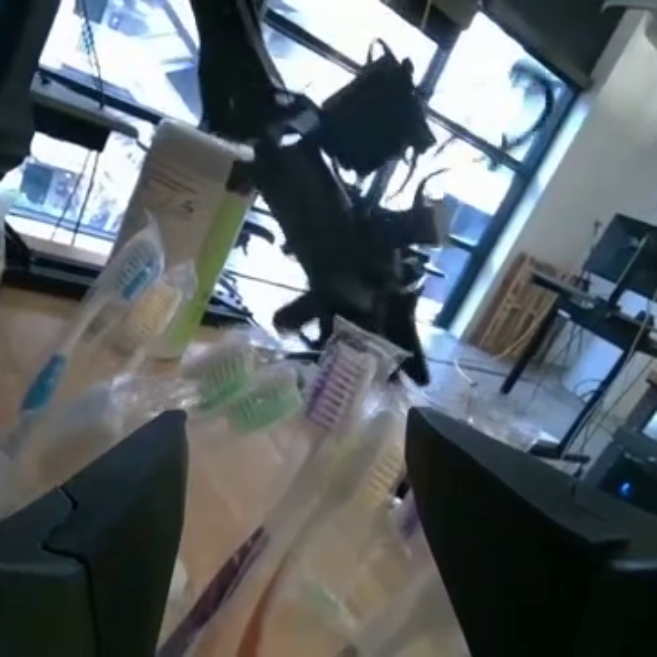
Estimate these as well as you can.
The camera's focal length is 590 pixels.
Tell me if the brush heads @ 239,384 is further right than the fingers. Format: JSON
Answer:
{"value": false}
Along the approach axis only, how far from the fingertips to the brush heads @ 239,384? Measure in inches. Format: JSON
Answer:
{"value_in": 3.1}
